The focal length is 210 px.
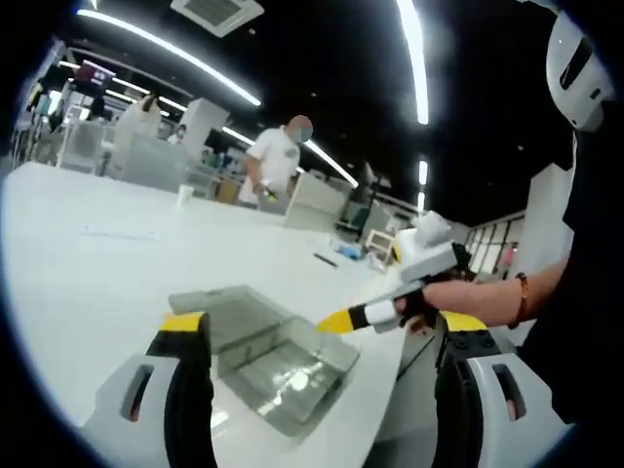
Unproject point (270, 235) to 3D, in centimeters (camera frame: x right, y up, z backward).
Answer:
(-23.3, -3.8, -94.3)

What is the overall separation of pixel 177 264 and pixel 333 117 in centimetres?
423.0

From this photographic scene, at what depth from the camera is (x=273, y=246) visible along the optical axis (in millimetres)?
797

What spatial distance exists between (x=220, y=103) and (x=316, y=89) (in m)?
2.902

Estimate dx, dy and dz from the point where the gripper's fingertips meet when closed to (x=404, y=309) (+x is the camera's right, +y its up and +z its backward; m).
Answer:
(0.093, -0.039, -0.076)

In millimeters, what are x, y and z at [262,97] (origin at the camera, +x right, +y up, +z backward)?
(-1267, 2819, -3769)

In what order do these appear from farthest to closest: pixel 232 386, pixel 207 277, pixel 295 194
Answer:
pixel 295 194
pixel 207 277
pixel 232 386

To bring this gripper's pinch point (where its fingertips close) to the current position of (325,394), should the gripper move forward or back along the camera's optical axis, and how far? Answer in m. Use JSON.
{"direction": "forward", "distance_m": 0.049}

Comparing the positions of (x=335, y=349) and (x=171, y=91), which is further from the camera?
(x=171, y=91)

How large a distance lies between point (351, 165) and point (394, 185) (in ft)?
4.796

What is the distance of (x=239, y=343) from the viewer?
0.656ft

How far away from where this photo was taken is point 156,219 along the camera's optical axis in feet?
1.590

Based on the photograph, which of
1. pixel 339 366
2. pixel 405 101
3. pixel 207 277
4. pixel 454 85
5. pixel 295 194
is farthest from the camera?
pixel 405 101

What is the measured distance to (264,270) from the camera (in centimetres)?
53.9

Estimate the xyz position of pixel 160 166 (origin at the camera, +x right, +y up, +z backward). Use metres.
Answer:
(-0.942, 0.358, -0.909)

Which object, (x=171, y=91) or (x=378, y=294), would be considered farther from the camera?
(x=171, y=91)

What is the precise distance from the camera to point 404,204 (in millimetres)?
5775

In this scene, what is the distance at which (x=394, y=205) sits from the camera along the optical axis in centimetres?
589.0

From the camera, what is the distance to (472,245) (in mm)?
5521

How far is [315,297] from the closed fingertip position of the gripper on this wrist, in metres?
0.395

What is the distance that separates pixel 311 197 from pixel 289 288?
988mm

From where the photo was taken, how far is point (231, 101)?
13.810 feet

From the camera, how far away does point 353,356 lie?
25.4 cm

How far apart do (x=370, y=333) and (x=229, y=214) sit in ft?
2.834

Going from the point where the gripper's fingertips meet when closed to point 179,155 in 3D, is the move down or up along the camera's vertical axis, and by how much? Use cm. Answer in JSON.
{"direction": "up", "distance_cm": 49.2}

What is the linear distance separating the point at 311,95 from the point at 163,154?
3224 millimetres
